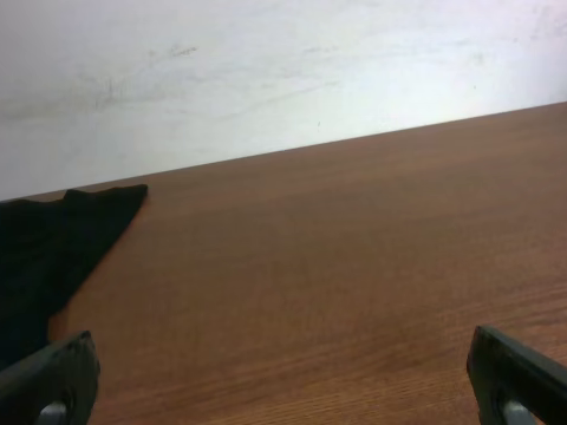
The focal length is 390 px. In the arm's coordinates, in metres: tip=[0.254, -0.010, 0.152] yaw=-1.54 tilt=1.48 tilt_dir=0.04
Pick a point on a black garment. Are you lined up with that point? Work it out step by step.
Black garment: at (2, 267)
Where the gripper would land if lowered straight down: below the image
Gap right in the image ≈ -0.326 m
Gap up in the image ≈ 0.259 m
Image right, in the arm's axes = (cos(yaw), sin(yaw)) = (cos(-1.54), sin(-1.54)) = (0.031, -1.000)
Image up, in the arm's axes = (-sin(yaw), cos(yaw)) = (1.000, 0.031)
Move = gap right × image right + gap up × image up = -0.326 × (0.031, -1.000) + 0.259 × (1.000, 0.031) = (0.249, 0.334) m
New position = tip + move = (0.254, -0.010) + (0.249, 0.334) = (0.503, 0.324) m
Distance to move = √(0.249² + 0.334²) = 0.417 m
Lined up (within 0.02 m)? 0.417 ≥ 0.02, so no
